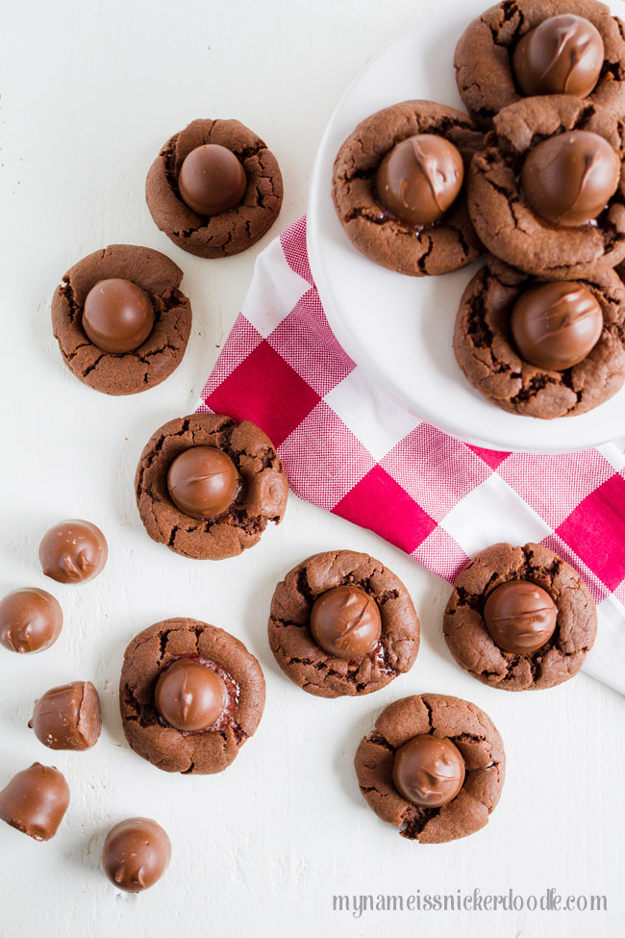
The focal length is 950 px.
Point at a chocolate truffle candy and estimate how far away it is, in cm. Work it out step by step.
Pixel: (570, 177)
Edge pixels: (531, 207), (611, 146)
Span in pixels = sqrt((611 - 531)^2 + (207 - 146)^2) = 101 px
Real span: about 2.8 cm
Distance = focal length * real span / span in pixels = 950 * 2.8 / 101 = 26.3 cm
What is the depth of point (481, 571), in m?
0.358
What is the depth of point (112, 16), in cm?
37.8
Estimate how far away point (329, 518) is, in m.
0.370
